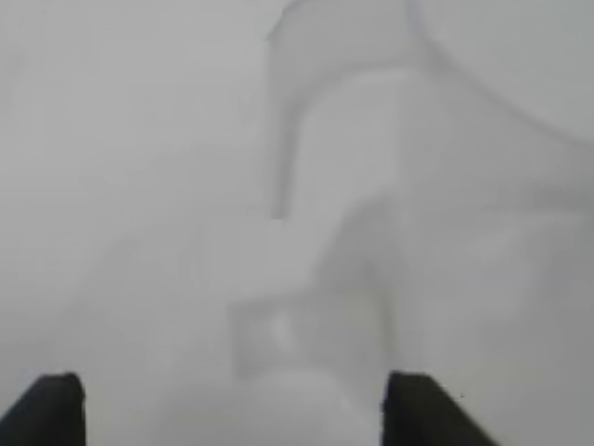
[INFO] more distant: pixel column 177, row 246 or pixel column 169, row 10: Pixel column 169, row 10.
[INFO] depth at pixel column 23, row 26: 0.245 m.
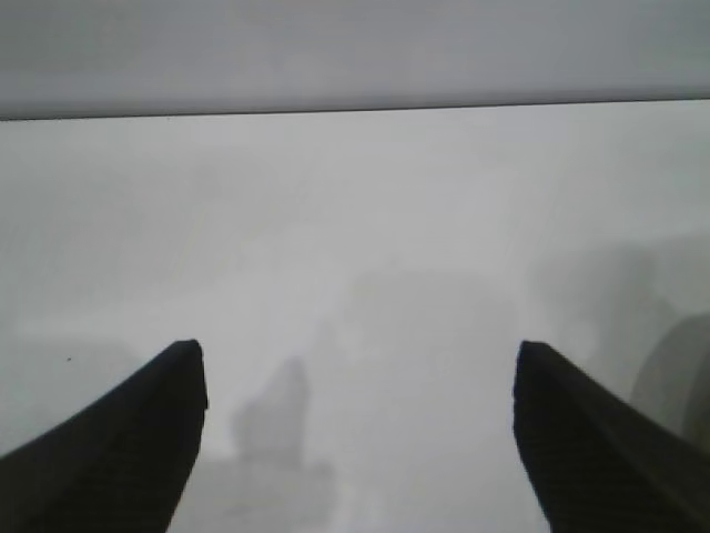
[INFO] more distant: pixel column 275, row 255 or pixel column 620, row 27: Pixel column 620, row 27.
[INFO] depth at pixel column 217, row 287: 0.280 m.
